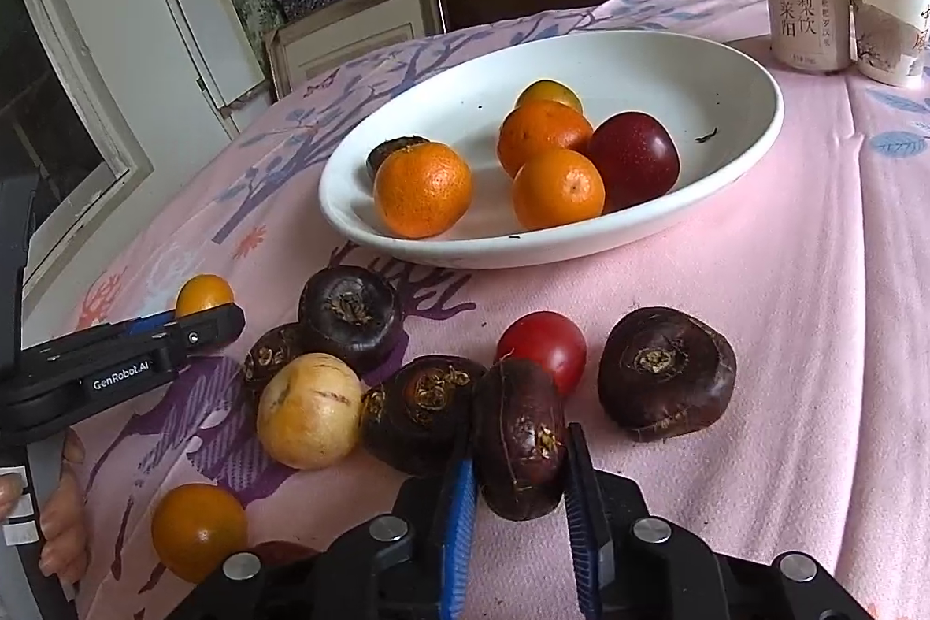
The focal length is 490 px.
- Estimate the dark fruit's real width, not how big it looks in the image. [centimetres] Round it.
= 2
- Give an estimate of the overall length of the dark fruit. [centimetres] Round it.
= 4
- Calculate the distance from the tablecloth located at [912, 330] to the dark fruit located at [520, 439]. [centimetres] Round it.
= 14
